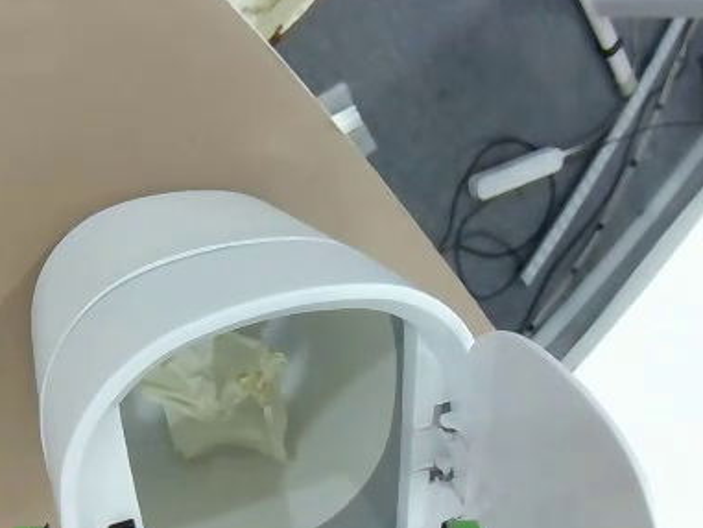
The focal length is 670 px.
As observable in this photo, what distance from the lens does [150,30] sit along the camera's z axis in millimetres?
250

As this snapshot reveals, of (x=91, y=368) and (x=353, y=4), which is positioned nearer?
(x=91, y=368)

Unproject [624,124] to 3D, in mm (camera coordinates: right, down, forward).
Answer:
(708, -371, 1619)

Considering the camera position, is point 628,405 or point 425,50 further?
point 425,50

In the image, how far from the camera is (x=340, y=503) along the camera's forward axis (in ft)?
0.852

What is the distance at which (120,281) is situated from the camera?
0.181 metres

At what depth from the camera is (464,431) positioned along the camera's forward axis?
7.71 inches

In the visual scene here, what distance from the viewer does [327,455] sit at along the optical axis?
0.916 feet

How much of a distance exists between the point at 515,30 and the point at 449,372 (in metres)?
1.382

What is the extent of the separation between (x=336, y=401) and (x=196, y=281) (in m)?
0.128

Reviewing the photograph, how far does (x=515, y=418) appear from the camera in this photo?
165 mm

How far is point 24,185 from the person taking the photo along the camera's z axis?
0.243 m

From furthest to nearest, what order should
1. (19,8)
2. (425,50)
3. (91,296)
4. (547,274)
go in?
(547,274) > (425,50) > (19,8) > (91,296)

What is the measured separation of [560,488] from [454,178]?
133.4 centimetres

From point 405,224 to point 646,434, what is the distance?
34.0 cm

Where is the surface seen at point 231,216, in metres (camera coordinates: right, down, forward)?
(-0.040, -0.016, 0.223)

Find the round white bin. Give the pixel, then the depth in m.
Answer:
[226,287], 0.163 m

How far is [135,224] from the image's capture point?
0.744 ft
